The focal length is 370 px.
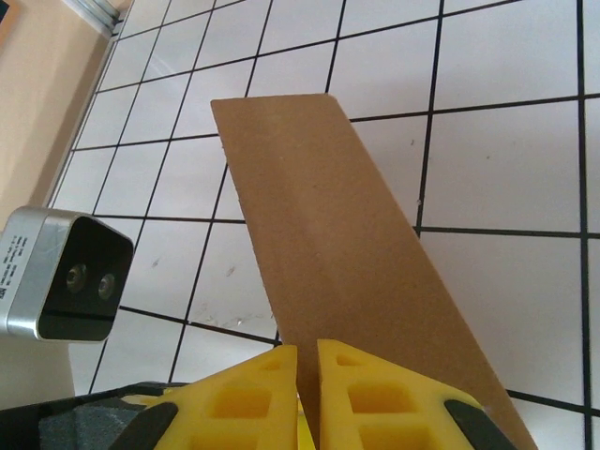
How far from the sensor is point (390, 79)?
329 mm

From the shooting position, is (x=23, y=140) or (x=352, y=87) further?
(x=23, y=140)

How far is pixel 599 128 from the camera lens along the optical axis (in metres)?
0.242

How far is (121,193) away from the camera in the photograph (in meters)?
0.453

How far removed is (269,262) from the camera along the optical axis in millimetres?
107

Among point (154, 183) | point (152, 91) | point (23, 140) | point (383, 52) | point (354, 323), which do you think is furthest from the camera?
point (23, 140)

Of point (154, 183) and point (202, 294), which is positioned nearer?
point (202, 294)

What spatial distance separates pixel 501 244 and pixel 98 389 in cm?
38.4

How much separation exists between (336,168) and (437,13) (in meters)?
0.288

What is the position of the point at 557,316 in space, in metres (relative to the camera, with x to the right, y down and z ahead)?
(0.154, 0.052, 0.219)

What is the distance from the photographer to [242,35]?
44.9cm

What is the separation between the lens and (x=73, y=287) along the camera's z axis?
0.128 metres

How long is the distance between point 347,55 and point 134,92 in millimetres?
321

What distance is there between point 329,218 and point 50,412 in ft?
0.329

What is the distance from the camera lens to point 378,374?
0.073 metres

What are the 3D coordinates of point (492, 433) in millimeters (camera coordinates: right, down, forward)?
(29, 30, 54)

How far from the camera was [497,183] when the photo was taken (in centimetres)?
25.9

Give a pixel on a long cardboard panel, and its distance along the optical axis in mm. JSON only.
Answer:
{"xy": [318, 206], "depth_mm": 117}
